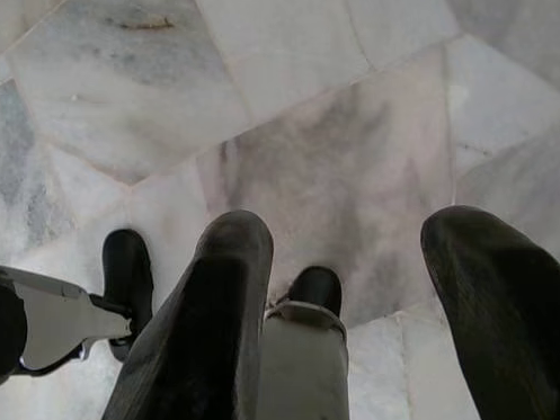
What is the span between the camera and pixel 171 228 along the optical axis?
656 millimetres

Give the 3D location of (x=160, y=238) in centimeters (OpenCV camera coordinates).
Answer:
(-17.5, 4.2, 65.8)

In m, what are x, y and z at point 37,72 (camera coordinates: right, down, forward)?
(-0.372, -0.211, 0.687)

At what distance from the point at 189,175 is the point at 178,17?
23.1cm

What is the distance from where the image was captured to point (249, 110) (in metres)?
0.641

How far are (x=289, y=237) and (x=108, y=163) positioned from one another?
0.290m

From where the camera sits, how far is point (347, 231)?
623mm

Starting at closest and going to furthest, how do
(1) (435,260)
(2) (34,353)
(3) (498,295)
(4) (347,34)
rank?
(3) (498,295)
(1) (435,260)
(2) (34,353)
(4) (347,34)

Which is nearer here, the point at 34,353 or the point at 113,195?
the point at 34,353

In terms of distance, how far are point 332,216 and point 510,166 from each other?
0.797 feet

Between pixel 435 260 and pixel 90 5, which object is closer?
pixel 435 260

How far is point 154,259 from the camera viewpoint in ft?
2.162

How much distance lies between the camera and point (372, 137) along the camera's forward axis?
2.031 ft

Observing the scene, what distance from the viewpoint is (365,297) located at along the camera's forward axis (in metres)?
0.619

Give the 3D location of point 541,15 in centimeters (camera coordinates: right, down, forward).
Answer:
(34.1, -25.5, 59.0)

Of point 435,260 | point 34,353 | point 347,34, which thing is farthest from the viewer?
point 347,34

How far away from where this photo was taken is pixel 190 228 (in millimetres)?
652

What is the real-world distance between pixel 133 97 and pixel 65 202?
0.619ft

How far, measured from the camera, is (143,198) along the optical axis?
26.08 inches

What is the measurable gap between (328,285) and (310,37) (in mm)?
342

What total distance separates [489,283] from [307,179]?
55.9 centimetres

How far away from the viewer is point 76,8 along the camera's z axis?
67.7 cm

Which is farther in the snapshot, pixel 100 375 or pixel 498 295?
pixel 100 375
